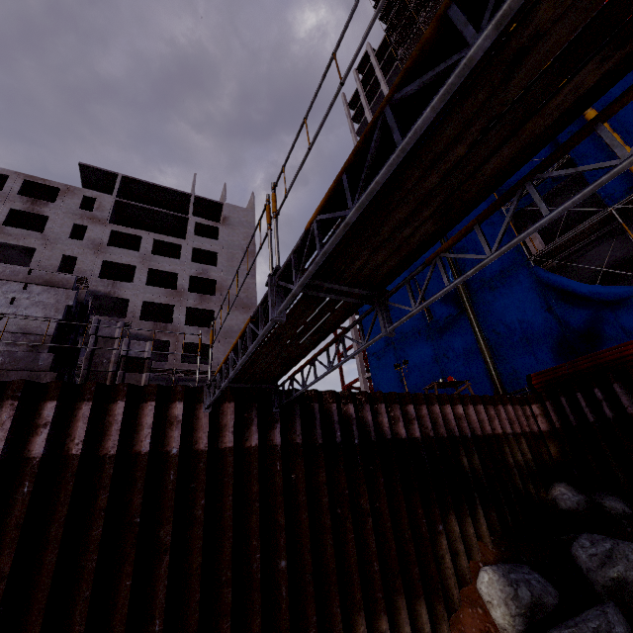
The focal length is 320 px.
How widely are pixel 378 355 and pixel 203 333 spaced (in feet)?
57.7

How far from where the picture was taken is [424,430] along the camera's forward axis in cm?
877

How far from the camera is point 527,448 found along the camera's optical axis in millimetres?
10219

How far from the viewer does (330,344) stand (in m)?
5.14

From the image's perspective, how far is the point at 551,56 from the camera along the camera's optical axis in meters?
1.92

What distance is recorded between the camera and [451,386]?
1291cm

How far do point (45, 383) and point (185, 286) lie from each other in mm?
30089

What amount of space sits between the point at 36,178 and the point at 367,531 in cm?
4297

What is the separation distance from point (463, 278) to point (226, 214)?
4254 centimetres

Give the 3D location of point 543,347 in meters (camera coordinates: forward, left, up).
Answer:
(16.78, -12.04, -1.65)

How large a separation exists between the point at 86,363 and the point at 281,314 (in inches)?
204

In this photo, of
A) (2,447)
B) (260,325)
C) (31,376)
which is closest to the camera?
(260,325)

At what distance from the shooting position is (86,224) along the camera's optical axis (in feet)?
105

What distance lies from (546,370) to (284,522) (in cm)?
1043

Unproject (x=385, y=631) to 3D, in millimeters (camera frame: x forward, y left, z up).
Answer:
(5965, -1295, -5937)

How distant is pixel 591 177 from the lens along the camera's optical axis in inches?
623

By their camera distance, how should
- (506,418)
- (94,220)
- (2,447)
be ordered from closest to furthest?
(2,447)
(506,418)
(94,220)

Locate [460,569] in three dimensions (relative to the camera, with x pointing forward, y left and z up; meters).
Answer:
(7.33, -3.33, -5.85)

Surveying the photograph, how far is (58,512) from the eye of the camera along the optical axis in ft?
15.6

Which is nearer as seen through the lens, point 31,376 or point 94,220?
point 31,376

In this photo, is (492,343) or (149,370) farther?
(492,343)

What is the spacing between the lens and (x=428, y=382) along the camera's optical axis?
23.4 metres

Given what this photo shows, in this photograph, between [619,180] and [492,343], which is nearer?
[619,180]
